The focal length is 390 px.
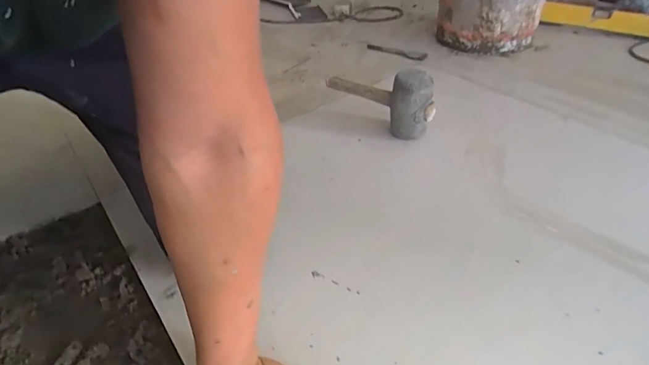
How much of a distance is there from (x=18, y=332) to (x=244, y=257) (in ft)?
1.274

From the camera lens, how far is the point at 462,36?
103.7cm

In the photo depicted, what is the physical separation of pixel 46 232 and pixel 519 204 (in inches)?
28.63

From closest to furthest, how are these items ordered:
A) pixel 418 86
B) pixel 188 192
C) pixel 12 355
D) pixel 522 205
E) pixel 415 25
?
1. pixel 188 192
2. pixel 12 355
3. pixel 522 205
4. pixel 418 86
5. pixel 415 25

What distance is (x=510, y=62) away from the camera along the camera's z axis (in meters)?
1.027

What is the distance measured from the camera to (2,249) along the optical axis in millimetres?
597

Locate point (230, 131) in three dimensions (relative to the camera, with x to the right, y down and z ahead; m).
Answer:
(-0.060, -0.032, 0.253)

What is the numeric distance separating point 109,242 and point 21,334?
5.80 inches

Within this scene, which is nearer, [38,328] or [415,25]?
[38,328]

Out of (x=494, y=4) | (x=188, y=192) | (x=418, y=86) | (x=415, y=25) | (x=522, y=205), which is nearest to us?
(x=188, y=192)

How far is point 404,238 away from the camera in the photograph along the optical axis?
2.071 feet

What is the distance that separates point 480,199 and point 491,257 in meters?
0.116

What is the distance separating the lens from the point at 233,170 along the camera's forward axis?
0.263 meters

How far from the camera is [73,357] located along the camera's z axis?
1.490ft

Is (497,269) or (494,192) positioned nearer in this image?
(497,269)

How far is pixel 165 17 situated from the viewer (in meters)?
0.198

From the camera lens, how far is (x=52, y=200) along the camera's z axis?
0.724 m

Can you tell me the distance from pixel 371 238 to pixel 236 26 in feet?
1.635

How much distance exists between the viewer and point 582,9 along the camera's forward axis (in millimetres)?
1118

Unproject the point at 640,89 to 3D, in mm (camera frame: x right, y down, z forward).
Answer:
(689, -203, 831)

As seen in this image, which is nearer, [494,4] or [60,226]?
[60,226]

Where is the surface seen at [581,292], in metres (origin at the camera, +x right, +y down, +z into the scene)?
(0.306, 0.131, 0.456)

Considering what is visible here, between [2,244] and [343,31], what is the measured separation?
102.1cm
